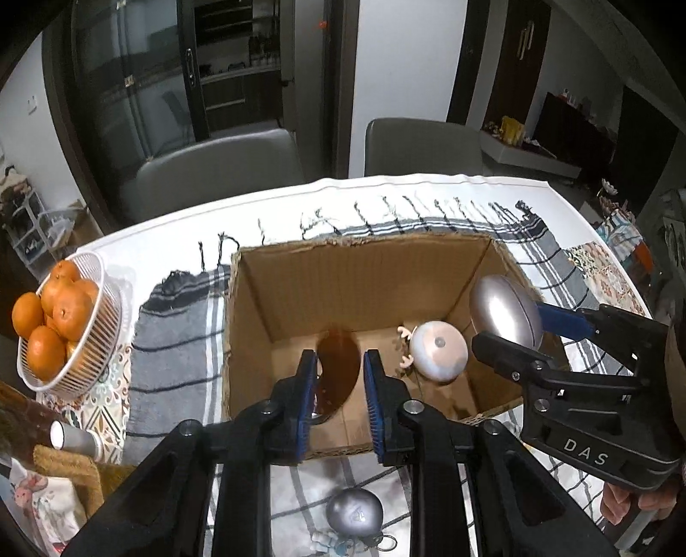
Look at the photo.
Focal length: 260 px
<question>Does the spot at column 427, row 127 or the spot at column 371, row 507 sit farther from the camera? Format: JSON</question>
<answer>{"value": "spot at column 427, row 127"}</answer>
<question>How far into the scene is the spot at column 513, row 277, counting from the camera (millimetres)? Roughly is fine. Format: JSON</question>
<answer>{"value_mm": 195}</answer>
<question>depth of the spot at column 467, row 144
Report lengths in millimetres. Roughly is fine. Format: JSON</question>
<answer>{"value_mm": 586}</answer>
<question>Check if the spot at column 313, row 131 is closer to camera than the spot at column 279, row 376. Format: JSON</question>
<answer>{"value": false}</answer>
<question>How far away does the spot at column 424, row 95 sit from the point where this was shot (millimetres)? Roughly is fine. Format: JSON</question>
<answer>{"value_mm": 1077}</answer>
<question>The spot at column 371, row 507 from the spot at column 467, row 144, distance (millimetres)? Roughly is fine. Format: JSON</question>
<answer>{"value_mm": 800}</answer>
